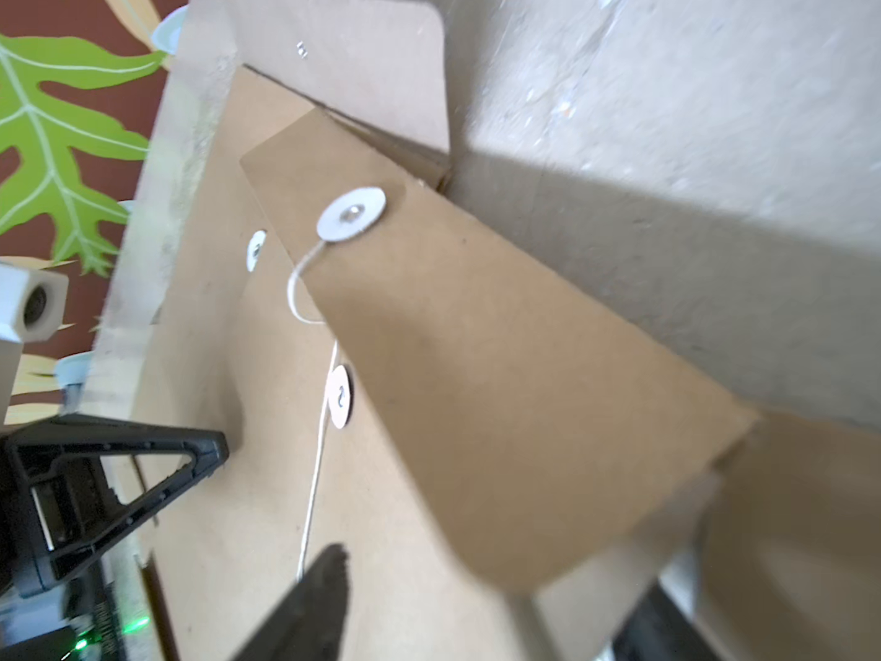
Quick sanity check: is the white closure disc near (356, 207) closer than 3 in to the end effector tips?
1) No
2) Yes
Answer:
1) No
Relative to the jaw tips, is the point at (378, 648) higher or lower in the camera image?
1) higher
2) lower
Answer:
2) lower
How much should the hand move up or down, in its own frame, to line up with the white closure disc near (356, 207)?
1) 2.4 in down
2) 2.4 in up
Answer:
2) 2.4 in up
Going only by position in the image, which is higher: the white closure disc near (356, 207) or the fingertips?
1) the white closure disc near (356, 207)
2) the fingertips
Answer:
1) the white closure disc near (356, 207)
